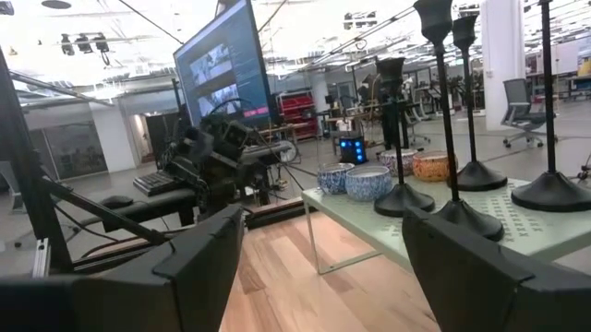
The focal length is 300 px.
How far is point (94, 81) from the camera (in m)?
4.483
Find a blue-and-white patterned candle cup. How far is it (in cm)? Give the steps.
Location: (367, 183)
Endpoints: (345, 183), (391, 183)
Apparent size = 391 - 345 = 46 px
True size ~ 5.9 cm
Distance = focal length * true size / apparent size = 300 * 5.9 / 46 = 38.5 cm
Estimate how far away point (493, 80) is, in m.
5.081
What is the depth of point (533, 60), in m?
5.335
